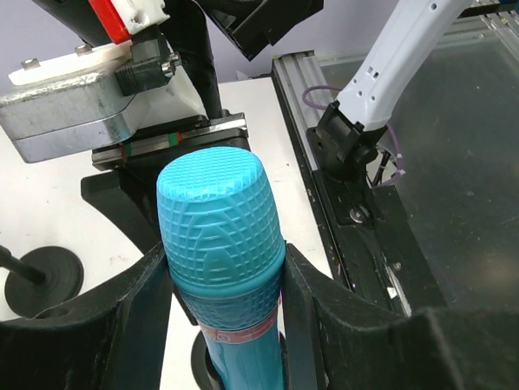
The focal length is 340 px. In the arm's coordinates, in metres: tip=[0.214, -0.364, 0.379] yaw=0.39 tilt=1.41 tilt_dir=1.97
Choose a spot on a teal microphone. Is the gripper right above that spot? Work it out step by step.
Teal microphone: pixel (220, 241)
Spot straight below the gripper: (229, 251)
Gap right in the picture ≈ 0.000 m
Gap up in the picture ≈ -0.015 m (measured parallel to the ground, though from here the point appears above the landing spot)
Picture right, in the arm's axes = (cos(yaw), sin(yaw)) = (cos(0.39), sin(0.39)) = (0.925, 0.380)
Picture up, in the arm's axes = (-sin(yaw), cos(yaw)) = (-0.380, 0.925)
Move = gap right · picture right + gap up · picture up = 0.000 · (0.925, 0.380) + (-0.015) · (-0.380, 0.925) = (0.006, -0.014) m
Goal = tip + move = (0.214, -0.364) + (0.006, -0.014) = (0.220, -0.378) m
Distance to move = √(0.006² + (-0.014)²) = 0.015 m
Lined up (within 0.02 m)? 0.015 < 0.02, so yes
